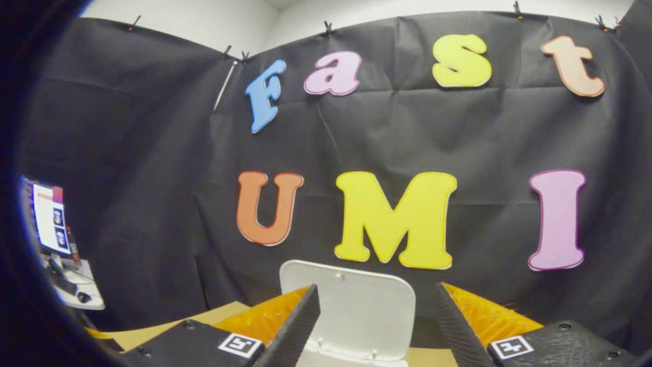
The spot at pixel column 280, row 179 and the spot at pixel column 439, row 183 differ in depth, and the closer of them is the spot at pixel column 439, row 183.
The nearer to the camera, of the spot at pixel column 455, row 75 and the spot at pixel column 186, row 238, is the spot at pixel column 455, row 75.
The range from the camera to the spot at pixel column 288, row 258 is 79 cm.
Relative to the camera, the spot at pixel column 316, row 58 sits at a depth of 88 cm.
